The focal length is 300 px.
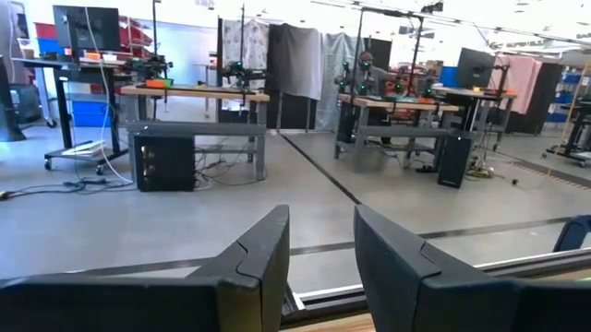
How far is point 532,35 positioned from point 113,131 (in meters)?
6.19

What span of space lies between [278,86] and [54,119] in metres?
3.38

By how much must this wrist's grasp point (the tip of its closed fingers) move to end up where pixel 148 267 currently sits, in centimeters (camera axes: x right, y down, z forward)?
(-84.9, 54.1, 156.2)

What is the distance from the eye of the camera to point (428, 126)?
3896 mm

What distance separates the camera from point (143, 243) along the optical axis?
188.4 centimetres

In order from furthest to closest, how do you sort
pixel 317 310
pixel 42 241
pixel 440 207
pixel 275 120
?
1. pixel 275 120
2. pixel 440 207
3. pixel 42 241
4. pixel 317 310

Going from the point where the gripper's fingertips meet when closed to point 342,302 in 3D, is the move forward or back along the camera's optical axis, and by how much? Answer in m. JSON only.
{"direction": "forward", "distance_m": 0.216}

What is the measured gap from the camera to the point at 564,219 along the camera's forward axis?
2761 mm

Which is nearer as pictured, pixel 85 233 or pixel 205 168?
pixel 85 233

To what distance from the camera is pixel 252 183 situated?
9.868 feet

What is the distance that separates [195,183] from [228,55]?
7.709 feet

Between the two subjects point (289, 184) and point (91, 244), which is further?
point (289, 184)

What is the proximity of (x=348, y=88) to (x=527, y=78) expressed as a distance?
3.09 metres

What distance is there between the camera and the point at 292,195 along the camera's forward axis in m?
2.81

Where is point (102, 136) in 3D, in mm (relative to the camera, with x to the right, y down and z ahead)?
(-2208, -359, 3369)

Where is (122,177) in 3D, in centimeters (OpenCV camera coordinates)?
(-163.7, 8.5, 278.1)

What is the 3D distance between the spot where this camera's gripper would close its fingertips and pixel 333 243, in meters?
2.04

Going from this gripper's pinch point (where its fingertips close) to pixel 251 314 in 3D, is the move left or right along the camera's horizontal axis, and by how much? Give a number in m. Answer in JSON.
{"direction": "left", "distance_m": 0.018}

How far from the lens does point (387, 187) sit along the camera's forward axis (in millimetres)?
3204

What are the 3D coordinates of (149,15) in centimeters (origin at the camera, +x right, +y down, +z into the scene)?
(-193.2, -200.1, 386.2)

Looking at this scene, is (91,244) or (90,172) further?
(90,172)

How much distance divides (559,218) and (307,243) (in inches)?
98.23

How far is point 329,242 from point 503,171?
10.762 feet

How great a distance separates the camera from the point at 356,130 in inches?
137.38

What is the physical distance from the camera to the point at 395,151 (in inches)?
173.27

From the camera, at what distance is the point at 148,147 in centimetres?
250.6

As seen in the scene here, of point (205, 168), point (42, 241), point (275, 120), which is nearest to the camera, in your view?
point (42, 241)
